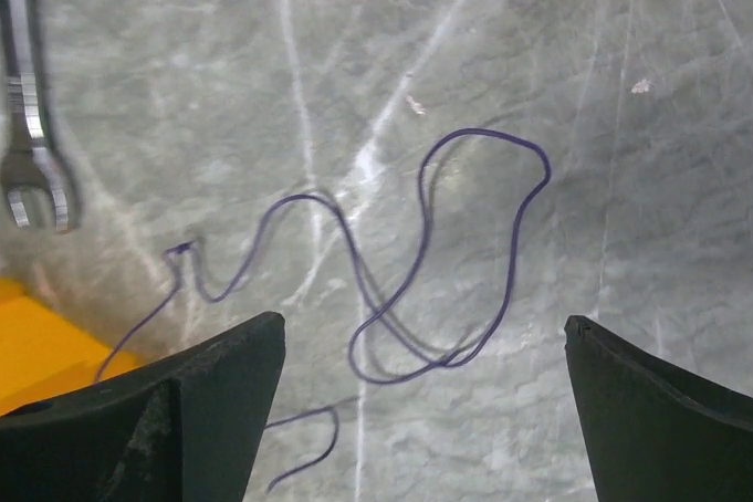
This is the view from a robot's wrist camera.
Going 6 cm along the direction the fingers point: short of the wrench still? Yep.
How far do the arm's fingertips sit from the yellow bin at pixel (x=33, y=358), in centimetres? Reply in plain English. The gap from the gripper tips to the yellow bin is around 23.4 cm.
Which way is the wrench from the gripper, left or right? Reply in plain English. To center on the wrench, the arm must translate left.
